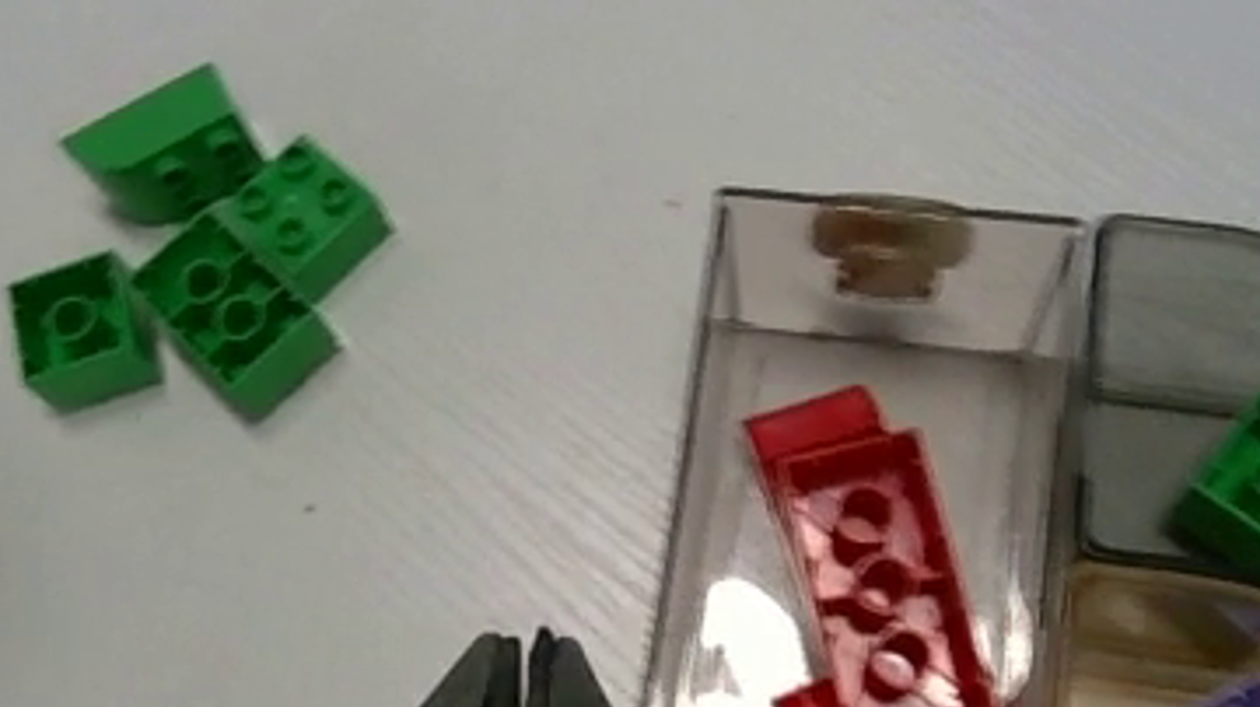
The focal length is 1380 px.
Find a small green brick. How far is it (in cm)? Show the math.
Pixel: (246, 330)
Endpoints: (165, 249), (298, 382)
Apparent size = √((298 − 165)² + (382 − 249)²) = 188 px
Actual size ≈ 5.3 cm
Depth = focal length × actual size / apparent size = 1380 × 5.3 / 188 = 38.9 cm
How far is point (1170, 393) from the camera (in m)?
0.34
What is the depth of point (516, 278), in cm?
37.8
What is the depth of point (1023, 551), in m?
0.33
